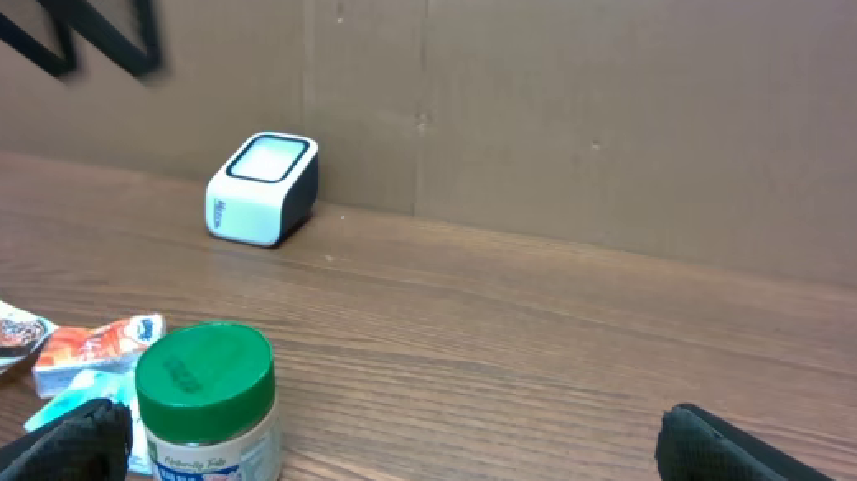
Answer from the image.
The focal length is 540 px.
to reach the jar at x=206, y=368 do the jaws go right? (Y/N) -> N.
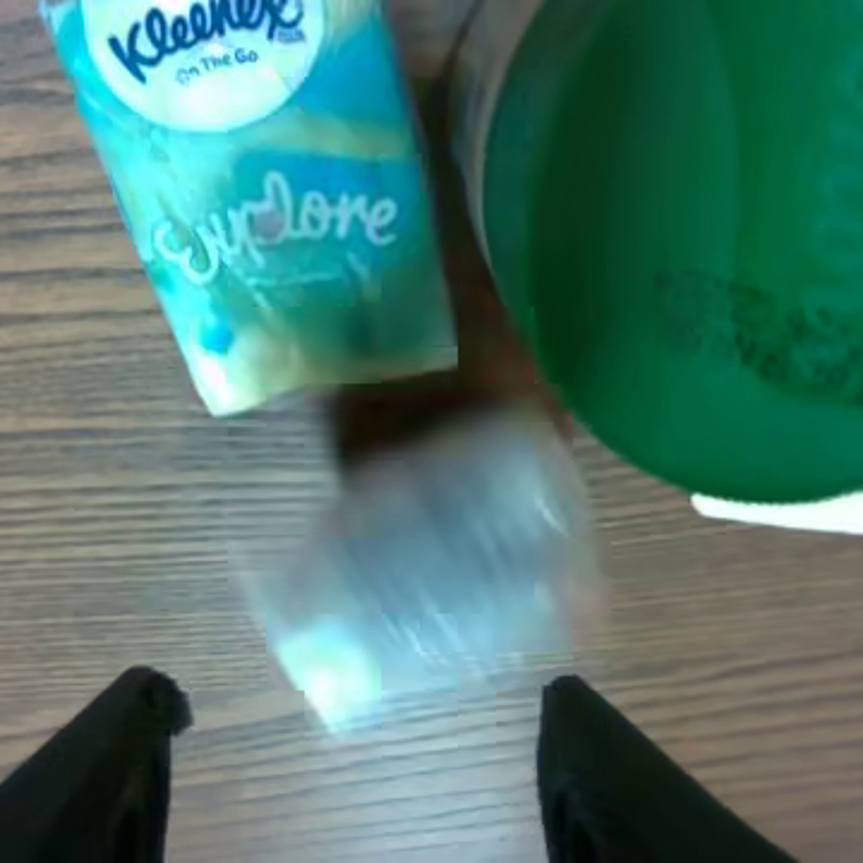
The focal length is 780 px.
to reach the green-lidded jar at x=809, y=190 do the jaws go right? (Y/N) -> Y.
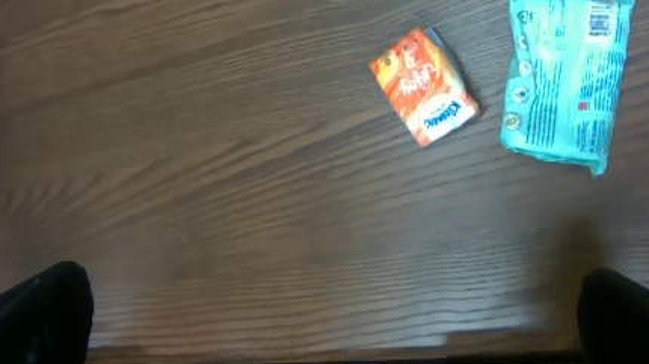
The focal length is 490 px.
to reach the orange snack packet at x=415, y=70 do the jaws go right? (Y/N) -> Y.
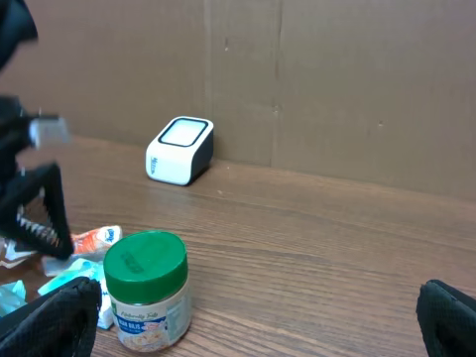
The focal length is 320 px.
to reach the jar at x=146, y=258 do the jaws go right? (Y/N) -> N.
